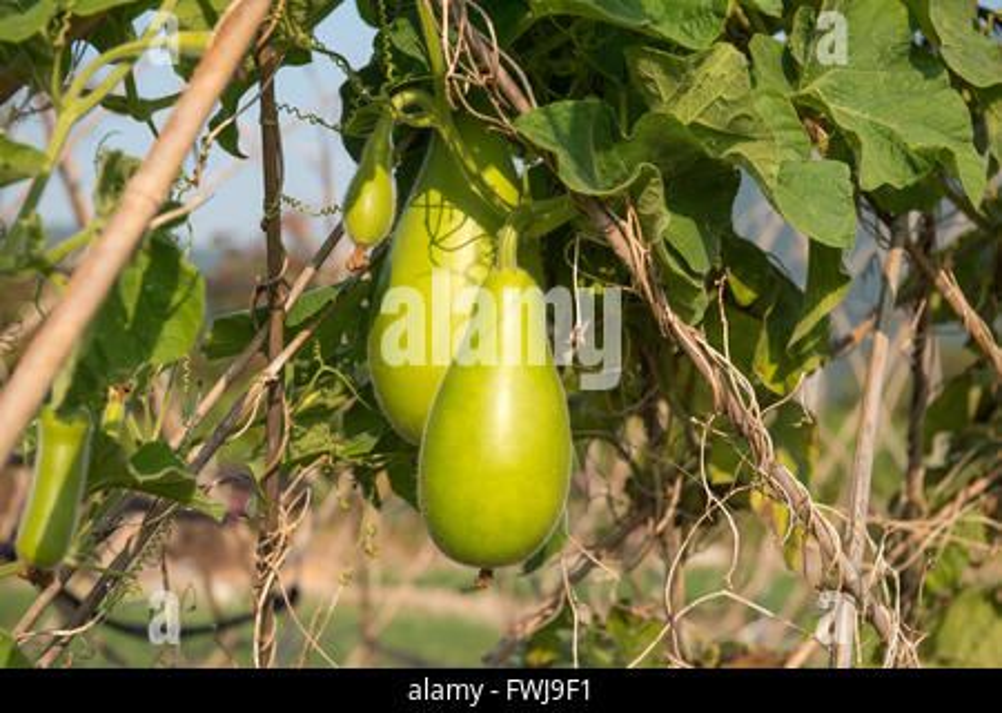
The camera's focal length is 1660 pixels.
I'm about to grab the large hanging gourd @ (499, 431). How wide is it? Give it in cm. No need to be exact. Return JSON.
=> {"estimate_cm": 10}
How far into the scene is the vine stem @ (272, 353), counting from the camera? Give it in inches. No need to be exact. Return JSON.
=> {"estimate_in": 51}
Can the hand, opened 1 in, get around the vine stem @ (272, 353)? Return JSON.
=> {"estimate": true}
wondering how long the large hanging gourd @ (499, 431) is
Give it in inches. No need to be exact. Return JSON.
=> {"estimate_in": 9}
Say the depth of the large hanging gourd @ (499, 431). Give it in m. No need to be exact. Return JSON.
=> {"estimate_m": 1.14}
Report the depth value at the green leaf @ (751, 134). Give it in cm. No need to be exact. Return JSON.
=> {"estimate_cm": 116}
